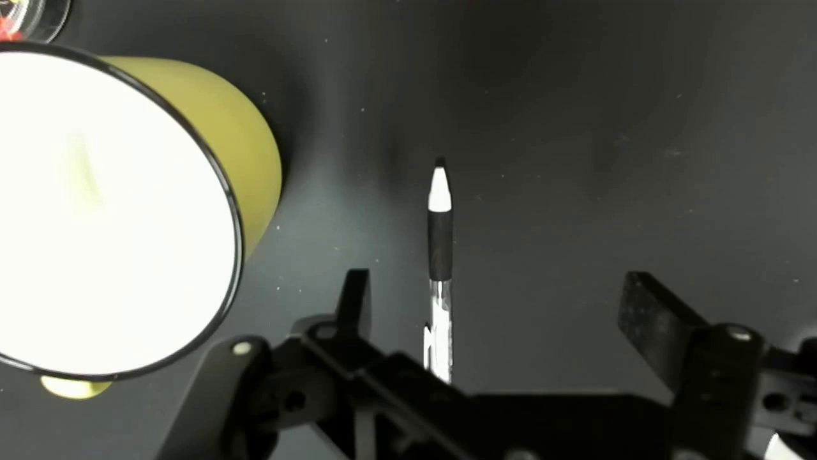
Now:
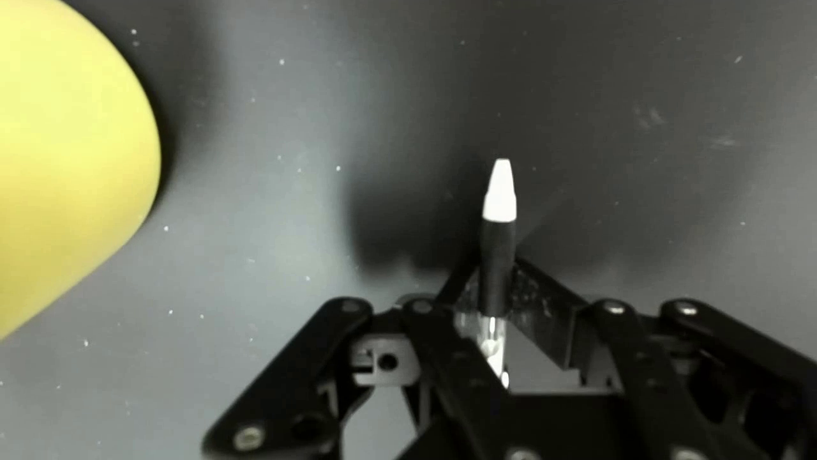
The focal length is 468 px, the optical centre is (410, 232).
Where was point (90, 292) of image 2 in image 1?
hidden
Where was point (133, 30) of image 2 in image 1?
[263, 93]
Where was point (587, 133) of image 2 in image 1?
[575, 150]
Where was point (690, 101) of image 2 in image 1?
[647, 125]
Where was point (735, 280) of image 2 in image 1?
[688, 251]
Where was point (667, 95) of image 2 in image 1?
[631, 121]
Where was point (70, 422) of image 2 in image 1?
hidden
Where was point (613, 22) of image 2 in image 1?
[590, 74]
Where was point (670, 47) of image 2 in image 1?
[631, 89]
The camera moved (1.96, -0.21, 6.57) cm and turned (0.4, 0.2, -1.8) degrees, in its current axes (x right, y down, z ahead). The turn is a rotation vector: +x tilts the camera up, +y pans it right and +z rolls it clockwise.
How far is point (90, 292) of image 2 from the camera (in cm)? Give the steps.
In image 1: hidden, so can't triangulate
Depth by eye ≈ 16.4 cm
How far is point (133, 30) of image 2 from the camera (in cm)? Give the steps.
In image 1: (263, 93)
Lens distortion: small
With the camera's turn undone = (263, 93) rotated by (-0.4, -0.2, 1.8) degrees = (266, 92)
Shift in x = 266 − 133 = 133 px
Pixels from centre = 266 − 410 = -144 px
Depth = (focal length × move right − pixels from centre × move ahead) ÷ shift = (468 × 1.96 − (-144) × 6.57) ÷ 133 = (917.28 − (-946.08)) ÷ 133 = 1863.36 ÷ 133 = 14.0 cm
